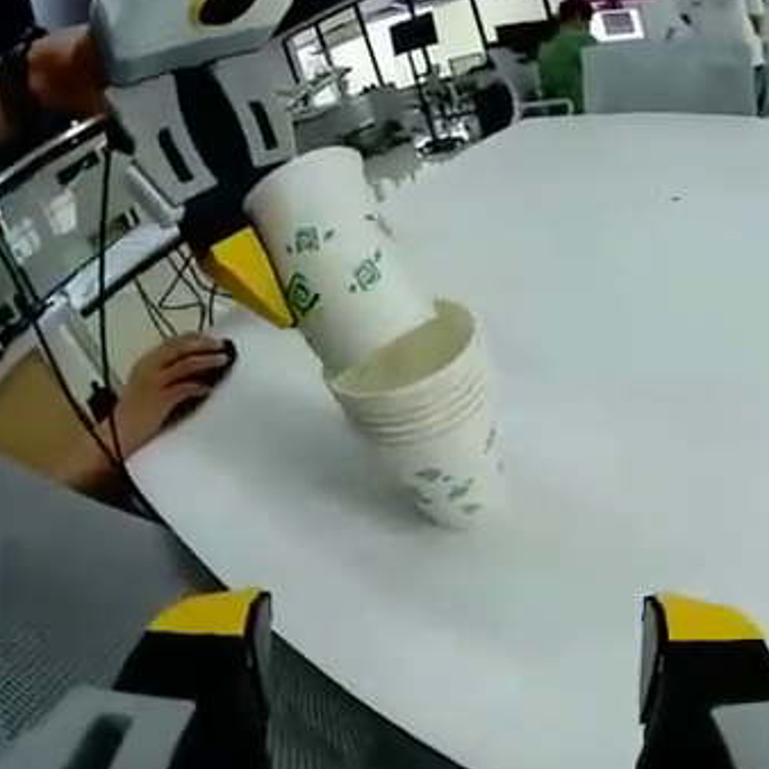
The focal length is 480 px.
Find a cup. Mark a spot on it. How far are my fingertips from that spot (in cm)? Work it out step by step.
Where the fingertips would meet: pixel (493, 564), depth: about 12.8 cm
Cup: pixel (351, 294), depth: about 19.4 cm
Ahead = object depth - fingertip depth = 19.4 - 12.8 = 6.6 cm
Right of the fingertips: about -5.4 cm
Down from the fingertips: about -8.6 cm
Straight-line distance = sqrt(ahead^2 + right^2 + down^2) = sqrt(6.6^2 + (-5.4)^2 + (-8.6)^2) = 12.1 cm
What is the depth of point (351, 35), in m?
4.564
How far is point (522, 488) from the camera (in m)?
0.272
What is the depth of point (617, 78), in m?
0.961
